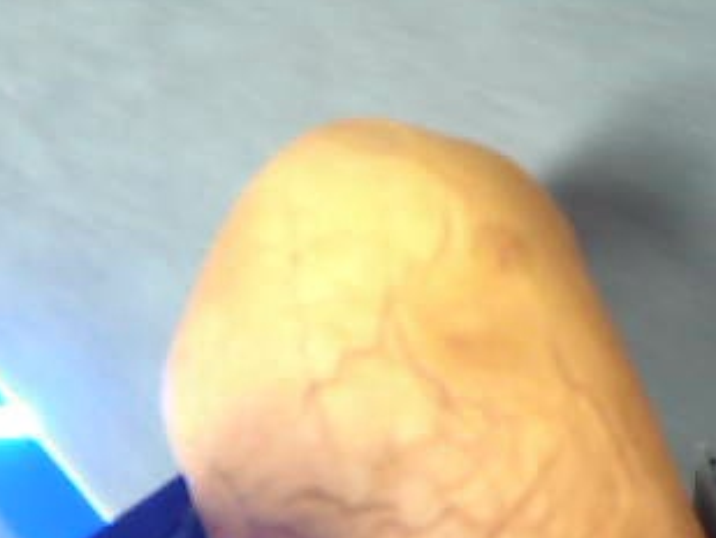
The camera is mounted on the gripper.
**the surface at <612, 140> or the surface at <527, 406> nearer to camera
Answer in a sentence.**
Of the surface at <612, 140> and the surface at <527, 406>, nearest the camera position is the surface at <527, 406>.

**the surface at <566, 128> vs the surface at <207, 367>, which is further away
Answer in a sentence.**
Between the surface at <207, 367> and the surface at <566, 128>, the one that lies farther from the camera is the surface at <566, 128>.

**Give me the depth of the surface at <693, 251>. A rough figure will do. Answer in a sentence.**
Along the camera's viewing axis, the surface at <693, 251> is 7 in out.

